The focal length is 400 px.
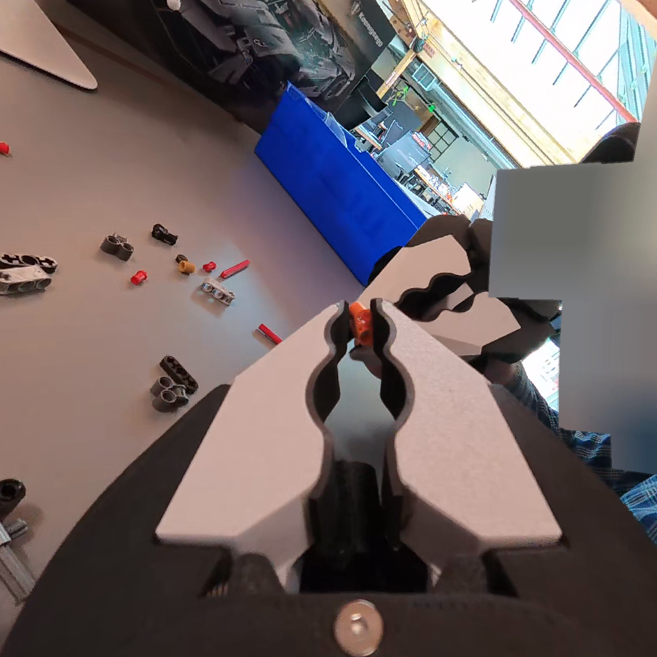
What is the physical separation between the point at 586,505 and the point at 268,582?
5.2cm

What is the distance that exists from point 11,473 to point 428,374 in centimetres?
14.0

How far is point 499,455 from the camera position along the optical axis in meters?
0.073

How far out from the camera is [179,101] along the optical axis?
52.8 cm

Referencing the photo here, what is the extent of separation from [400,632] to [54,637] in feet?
0.145

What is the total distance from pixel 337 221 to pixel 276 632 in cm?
53.2

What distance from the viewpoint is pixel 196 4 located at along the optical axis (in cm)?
54.2

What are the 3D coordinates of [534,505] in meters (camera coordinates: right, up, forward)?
(0.035, -0.030, 0.063)

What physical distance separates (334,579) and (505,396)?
0.219 feet

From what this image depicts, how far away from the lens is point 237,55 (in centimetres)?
60.6

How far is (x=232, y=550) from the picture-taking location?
6.2 centimetres

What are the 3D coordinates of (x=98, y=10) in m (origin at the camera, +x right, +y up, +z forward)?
(-0.258, 0.361, 0.511)

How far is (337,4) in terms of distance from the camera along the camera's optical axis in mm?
608

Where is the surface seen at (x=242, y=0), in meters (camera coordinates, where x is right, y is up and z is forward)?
(-0.104, 0.420, 0.558)

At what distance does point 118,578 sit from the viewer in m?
0.059

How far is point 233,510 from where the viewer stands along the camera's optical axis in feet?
0.220

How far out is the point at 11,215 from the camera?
0.219 meters
